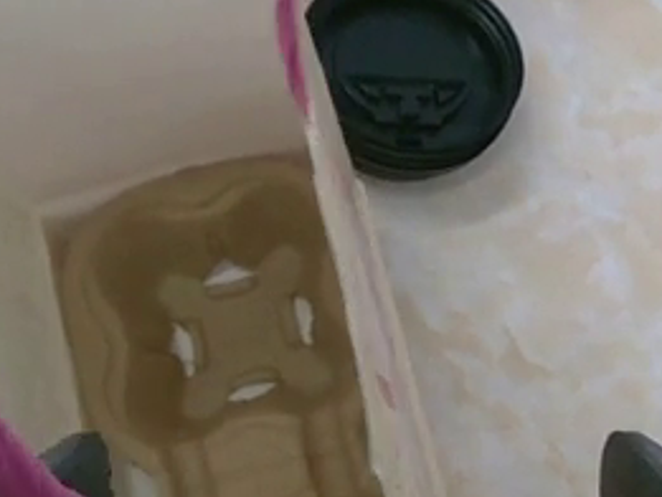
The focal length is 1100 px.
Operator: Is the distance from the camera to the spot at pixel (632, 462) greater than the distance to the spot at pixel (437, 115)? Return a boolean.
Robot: false
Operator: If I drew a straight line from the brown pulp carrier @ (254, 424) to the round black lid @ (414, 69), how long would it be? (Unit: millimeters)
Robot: Roughly 161 millimeters.
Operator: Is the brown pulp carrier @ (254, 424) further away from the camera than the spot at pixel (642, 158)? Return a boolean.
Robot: false
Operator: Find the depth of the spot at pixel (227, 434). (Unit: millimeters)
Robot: Roughly 411 millimeters.
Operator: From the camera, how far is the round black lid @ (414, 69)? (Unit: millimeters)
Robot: It's 458 millimeters away.
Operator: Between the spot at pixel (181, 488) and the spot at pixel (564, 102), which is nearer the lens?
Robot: It's the spot at pixel (181, 488).
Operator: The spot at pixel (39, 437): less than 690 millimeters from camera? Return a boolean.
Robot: true
